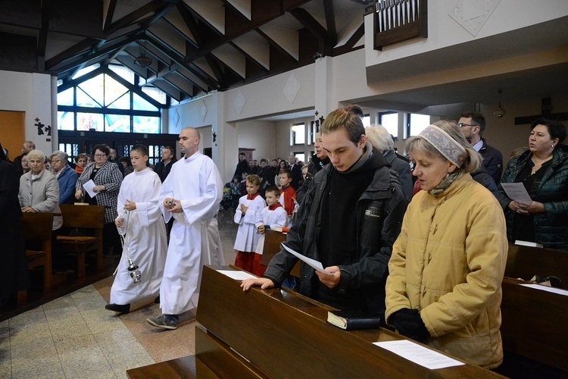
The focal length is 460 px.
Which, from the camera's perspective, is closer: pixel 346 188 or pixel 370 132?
pixel 346 188

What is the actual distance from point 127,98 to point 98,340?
18166 millimetres

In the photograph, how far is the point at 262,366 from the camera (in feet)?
5.75

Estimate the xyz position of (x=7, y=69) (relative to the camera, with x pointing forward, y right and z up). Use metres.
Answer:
(11.49, -6.99, 3.03)

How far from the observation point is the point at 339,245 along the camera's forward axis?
2045 mm

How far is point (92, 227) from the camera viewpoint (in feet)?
19.2

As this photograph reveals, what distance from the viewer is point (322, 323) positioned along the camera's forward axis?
1471 mm

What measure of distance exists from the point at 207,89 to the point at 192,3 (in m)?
5.51

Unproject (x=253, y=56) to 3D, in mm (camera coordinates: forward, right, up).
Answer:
(12906, -869, 3767)

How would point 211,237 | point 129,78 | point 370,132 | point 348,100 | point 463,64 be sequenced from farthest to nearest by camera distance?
point 129,78 → point 348,100 → point 463,64 → point 211,237 → point 370,132

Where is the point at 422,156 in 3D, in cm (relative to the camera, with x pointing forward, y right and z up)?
(169, 51, 12)

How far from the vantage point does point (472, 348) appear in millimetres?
1587

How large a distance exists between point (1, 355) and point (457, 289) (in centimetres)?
352

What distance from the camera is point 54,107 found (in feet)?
40.8

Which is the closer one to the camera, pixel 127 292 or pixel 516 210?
pixel 516 210

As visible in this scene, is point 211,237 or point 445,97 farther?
point 445,97

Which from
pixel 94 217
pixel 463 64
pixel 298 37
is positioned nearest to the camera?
pixel 94 217

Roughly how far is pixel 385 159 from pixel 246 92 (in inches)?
497

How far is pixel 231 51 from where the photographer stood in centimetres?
1422

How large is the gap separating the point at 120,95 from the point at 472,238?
67.4ft

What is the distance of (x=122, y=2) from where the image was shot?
40.7 feet

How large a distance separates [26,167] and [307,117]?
505 inches

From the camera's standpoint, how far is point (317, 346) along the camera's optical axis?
4.85ft
